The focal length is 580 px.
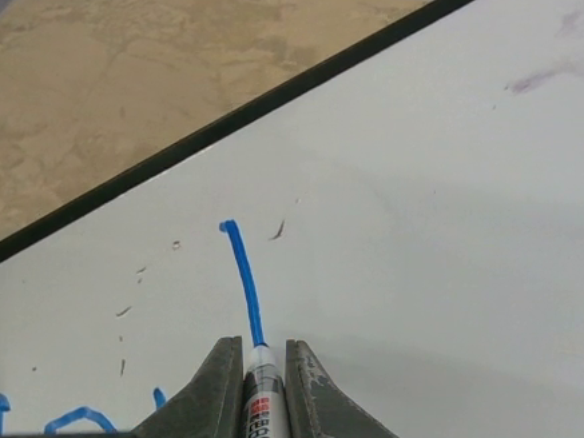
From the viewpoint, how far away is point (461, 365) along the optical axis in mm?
166

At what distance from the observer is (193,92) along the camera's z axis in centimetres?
53.2

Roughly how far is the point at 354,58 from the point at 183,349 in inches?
3.85

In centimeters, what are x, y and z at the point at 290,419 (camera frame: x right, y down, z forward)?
(0.0, 3.7, 10.5)

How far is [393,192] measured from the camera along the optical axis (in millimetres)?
167

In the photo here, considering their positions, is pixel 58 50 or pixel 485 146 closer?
pixel 485 146

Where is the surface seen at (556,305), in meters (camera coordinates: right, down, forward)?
(0.076, 0.025, 0.166)

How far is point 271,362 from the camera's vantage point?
0.437 ft

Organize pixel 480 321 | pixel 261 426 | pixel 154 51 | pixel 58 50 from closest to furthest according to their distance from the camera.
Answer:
1. pixel 261 426
2. pixel 480 321
3. pixel 154 51
4. pixel 58 50

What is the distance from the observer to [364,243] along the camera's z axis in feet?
0.55

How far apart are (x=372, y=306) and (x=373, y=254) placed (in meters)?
0.01

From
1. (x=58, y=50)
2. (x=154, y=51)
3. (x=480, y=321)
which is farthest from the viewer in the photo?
(x=58, y=50)

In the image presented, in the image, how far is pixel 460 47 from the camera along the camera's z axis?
0.17 meters

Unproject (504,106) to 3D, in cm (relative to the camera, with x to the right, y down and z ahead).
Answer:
(6.0, -3.2, 16.8)

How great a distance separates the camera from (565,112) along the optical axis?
167 millimetres

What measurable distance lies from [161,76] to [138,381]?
0.44m

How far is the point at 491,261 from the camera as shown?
6.56 inches

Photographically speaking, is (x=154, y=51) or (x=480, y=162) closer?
(x=480, y=162)

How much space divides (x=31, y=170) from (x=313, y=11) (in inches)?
11.78

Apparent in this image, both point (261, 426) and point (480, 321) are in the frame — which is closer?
point (261, 426)

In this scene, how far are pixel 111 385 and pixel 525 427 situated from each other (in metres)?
0.12

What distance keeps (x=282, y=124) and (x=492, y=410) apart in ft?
0.34

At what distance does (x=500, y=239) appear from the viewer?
0.17 m
